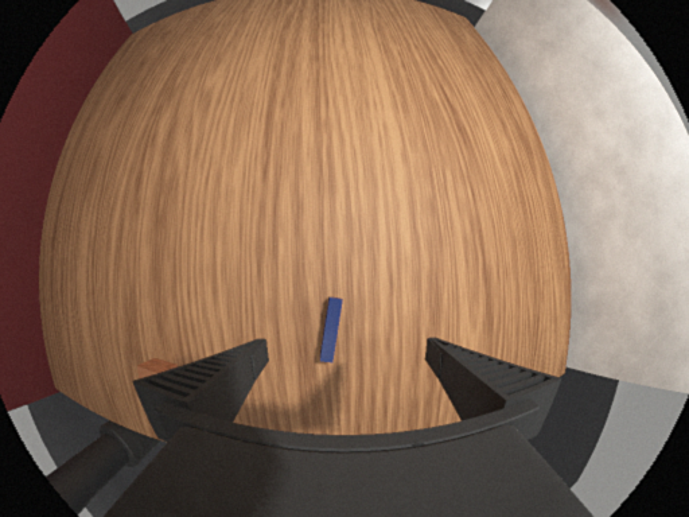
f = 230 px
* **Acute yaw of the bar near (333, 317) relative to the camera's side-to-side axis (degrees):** 81
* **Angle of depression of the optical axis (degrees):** 81
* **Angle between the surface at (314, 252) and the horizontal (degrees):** 0
